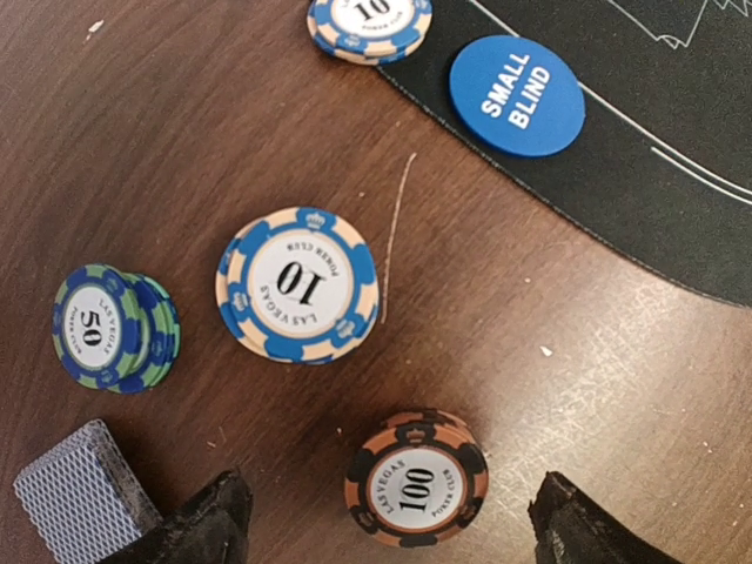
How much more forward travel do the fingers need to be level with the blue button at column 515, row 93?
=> Looks like 7.1 centimeters.
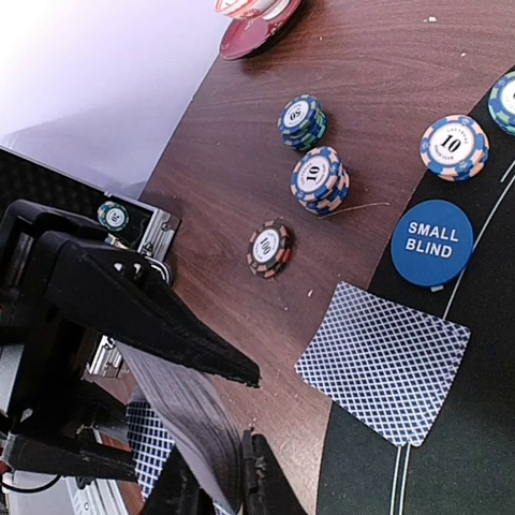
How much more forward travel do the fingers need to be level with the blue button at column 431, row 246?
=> Looks like 9.5 centimeters.
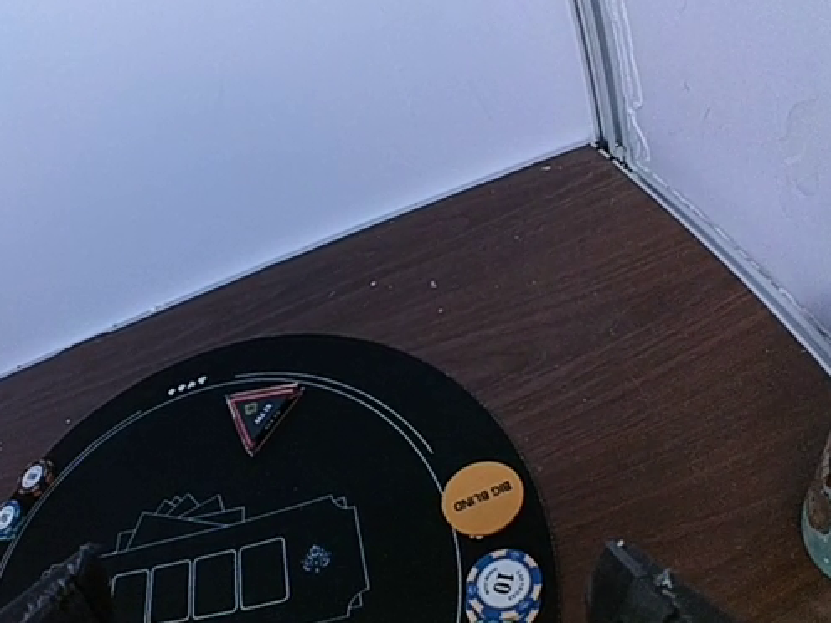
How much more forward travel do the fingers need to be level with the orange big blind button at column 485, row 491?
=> Looks like 17.4 centimeters.
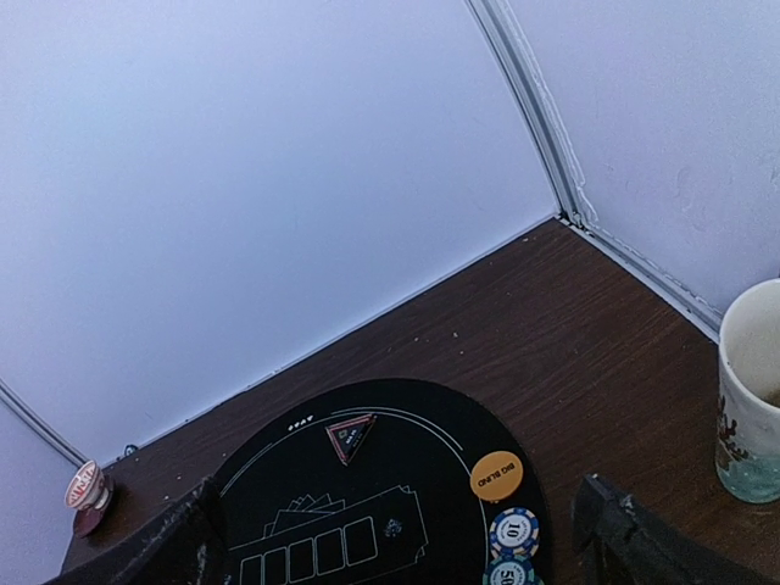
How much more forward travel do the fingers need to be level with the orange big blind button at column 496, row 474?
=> Looks like 17.2 centimeters.
